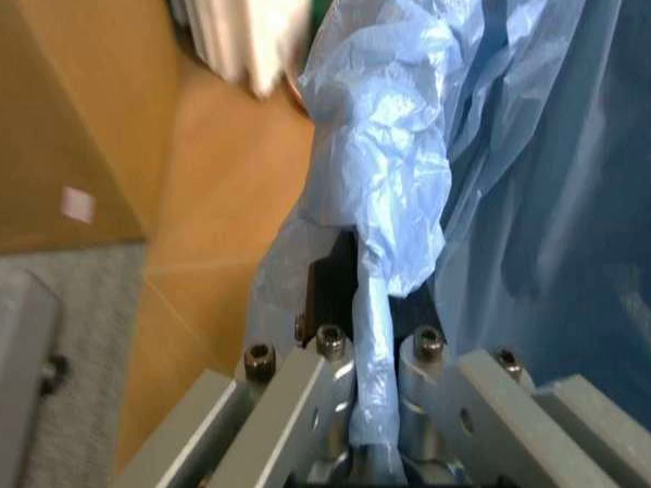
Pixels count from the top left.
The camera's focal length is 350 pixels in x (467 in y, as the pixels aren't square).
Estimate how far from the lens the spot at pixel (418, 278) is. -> 4 inches
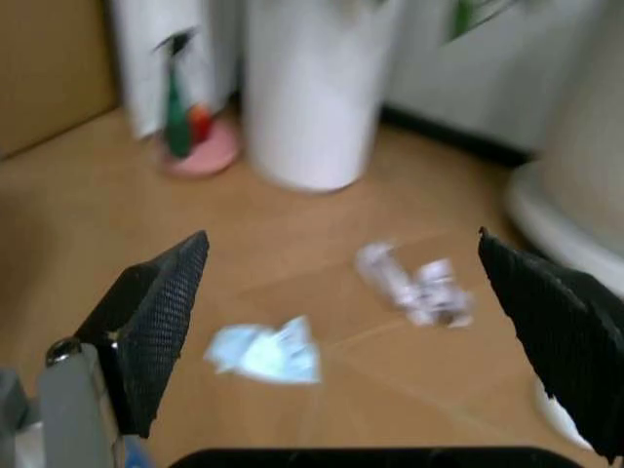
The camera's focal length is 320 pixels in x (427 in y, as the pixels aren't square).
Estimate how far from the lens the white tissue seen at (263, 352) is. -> 20 inches
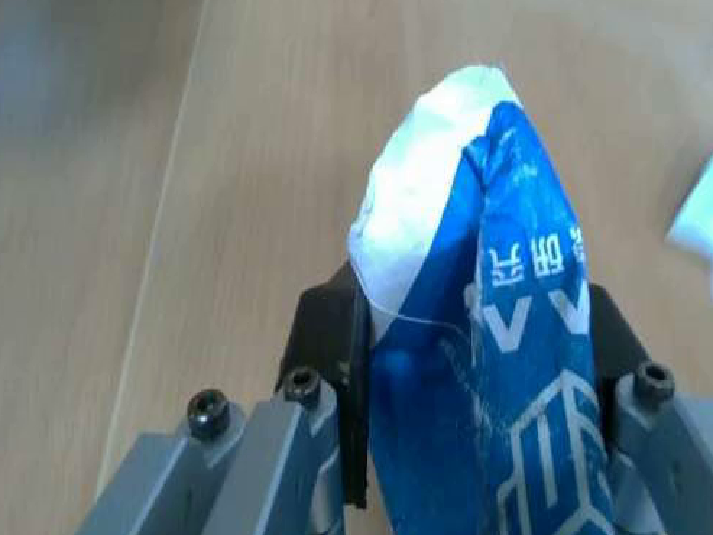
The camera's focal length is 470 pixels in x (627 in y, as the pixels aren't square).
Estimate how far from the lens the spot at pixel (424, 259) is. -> 4 inches
